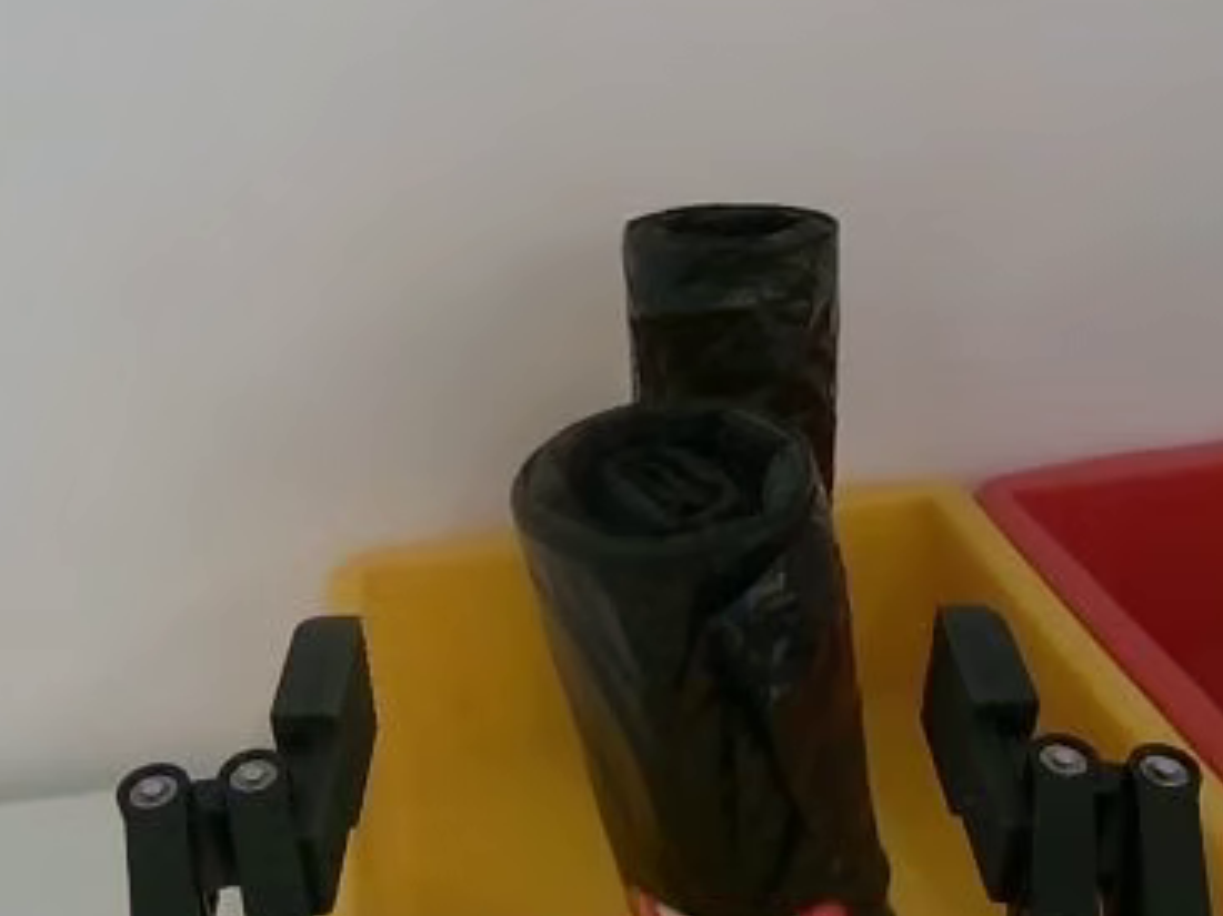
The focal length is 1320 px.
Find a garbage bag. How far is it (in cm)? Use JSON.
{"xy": [701, 627], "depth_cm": 16.0}
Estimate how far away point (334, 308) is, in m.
0.336
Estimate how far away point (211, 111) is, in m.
0.312
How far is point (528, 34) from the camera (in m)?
0.319
